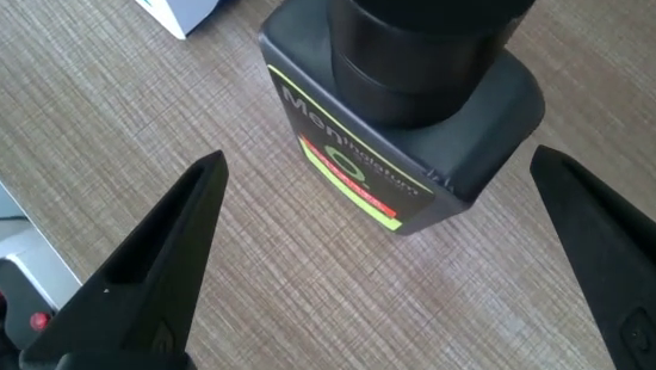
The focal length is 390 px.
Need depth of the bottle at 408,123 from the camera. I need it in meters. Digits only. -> 0.081
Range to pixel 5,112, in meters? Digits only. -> 0.195
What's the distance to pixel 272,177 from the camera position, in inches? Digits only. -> 7.3
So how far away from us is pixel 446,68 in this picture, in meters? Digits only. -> 0.060
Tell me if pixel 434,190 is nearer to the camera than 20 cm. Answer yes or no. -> Yes
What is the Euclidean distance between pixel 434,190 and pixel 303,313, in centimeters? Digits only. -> 10.8
